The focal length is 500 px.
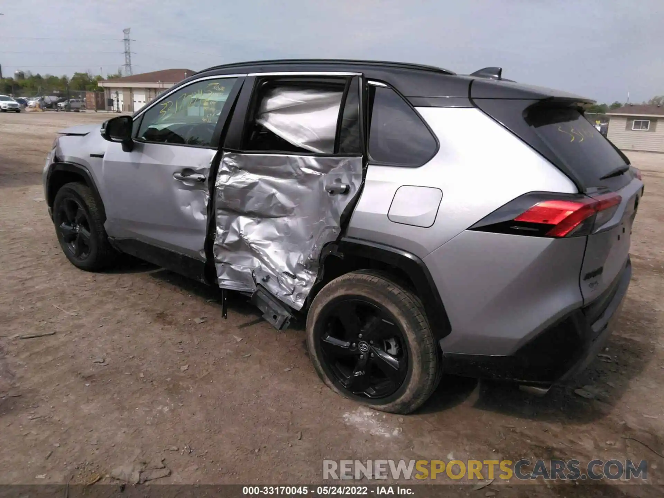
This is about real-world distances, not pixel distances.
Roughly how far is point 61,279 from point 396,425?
3448 millimetres

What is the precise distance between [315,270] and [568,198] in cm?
151

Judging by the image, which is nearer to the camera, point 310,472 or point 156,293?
point 310,472

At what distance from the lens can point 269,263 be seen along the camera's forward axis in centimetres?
338

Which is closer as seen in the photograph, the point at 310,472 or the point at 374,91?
the point at 310,472

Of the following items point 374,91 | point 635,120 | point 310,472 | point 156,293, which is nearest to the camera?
point 310,472

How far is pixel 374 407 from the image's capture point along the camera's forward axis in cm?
288

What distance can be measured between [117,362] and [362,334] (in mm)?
1668

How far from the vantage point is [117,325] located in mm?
3783

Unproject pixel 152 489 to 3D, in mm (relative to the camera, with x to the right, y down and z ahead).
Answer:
(-821, 1102, 2279)

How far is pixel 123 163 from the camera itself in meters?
4.05

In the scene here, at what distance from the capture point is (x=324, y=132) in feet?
10.3

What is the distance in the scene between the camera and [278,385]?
10.3 feet

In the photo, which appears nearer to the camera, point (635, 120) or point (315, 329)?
point (315, 329)

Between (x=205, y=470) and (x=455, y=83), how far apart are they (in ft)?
7.61

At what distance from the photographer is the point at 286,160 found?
3.18 metres

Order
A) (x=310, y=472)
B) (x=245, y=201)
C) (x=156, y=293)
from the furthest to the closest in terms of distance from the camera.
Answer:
(x=156, y=293) → (x=245, y=201) → (x=310, y=472)

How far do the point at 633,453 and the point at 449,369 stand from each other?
1.07 m

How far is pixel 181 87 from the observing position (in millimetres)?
3896

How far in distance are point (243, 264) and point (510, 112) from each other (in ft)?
6.56

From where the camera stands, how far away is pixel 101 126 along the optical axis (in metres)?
4.29

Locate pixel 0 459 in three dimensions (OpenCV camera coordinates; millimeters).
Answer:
(-1589, 1012, 2389)

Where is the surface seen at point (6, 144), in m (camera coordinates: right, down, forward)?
(-9.86, -3.17, 15.07)
